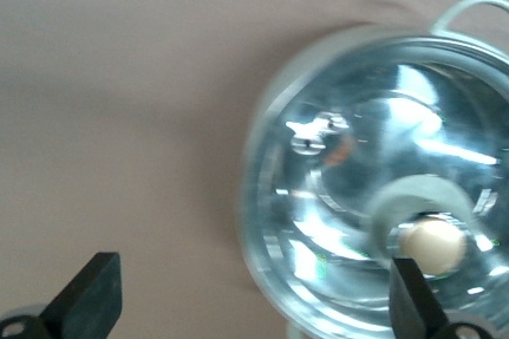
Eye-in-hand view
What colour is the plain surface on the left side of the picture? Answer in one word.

Beige

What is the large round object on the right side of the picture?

A pot with a glass lid

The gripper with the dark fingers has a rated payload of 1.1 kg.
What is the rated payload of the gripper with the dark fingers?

1.1 kg

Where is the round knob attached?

The knob is on top of the clear glass lid.

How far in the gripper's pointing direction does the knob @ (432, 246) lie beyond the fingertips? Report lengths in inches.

About 3.8 inches

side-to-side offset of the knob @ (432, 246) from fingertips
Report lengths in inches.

3.8 inches right

